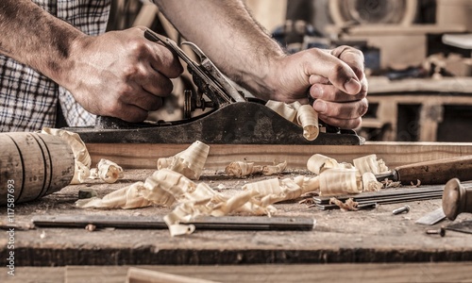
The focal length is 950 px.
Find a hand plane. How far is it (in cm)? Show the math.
Pixel: (212, 123)
Opposite edges: (68, 128), (362, 140)
Apparent size = sqrt((362 - 68)**2 + (140 - 128)**2) = 294 px
Actual size ~ 33.5 cm
Distance from the camera = focal length * actual size / apparent size = 950 * 33.5 / 294 = 108.2 cm
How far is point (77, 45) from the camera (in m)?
1.08
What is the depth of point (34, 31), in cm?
107.5
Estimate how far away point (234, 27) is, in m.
1.30
